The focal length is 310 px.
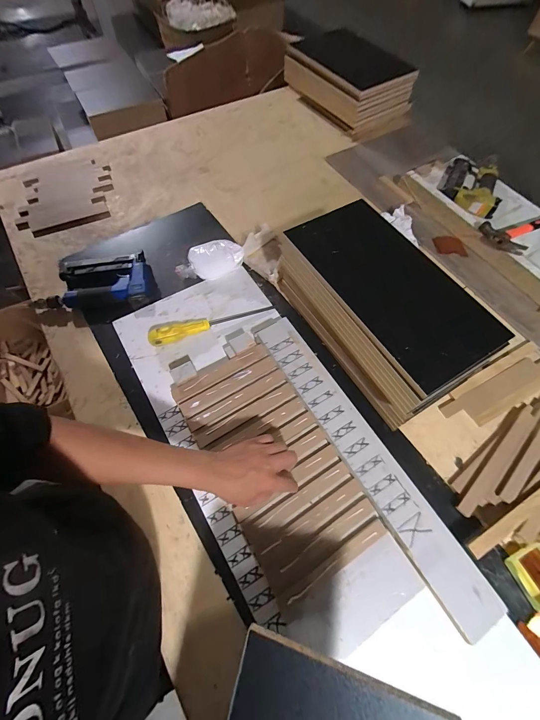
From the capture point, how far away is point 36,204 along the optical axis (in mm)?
737

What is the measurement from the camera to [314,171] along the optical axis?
0.87m

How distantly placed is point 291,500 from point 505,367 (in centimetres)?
49.7

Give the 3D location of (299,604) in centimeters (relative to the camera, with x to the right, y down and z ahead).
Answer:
(4.0, 32.6, 40.7)

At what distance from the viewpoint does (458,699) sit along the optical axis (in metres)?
0.38

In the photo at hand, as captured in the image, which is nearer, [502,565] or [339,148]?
[502,565]

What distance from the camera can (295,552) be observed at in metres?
0.43

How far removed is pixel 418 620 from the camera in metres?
0.41

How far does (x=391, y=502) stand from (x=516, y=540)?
0.22m

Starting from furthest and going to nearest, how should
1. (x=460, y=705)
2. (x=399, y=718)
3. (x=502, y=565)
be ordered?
(x=502, y=565)
(x=460, y=705)
(x=399, y=718)

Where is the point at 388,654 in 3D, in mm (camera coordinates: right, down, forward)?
(152, 379, 393)

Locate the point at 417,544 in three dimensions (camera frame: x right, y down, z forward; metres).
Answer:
(0.209, 0.262, 0.433)

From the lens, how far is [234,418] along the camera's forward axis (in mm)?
511

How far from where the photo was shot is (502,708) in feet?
1.28

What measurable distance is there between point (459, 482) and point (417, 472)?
67mm

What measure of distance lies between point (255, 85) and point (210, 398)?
1.76 m

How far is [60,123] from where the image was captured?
5.075 ft

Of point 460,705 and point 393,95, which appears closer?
point 460,705

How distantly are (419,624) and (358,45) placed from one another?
55.12 inches

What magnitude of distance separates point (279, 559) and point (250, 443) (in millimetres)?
164

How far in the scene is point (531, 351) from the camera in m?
0.62

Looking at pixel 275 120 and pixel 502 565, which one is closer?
pixel 502 565

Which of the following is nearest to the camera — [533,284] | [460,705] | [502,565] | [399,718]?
[399,718]
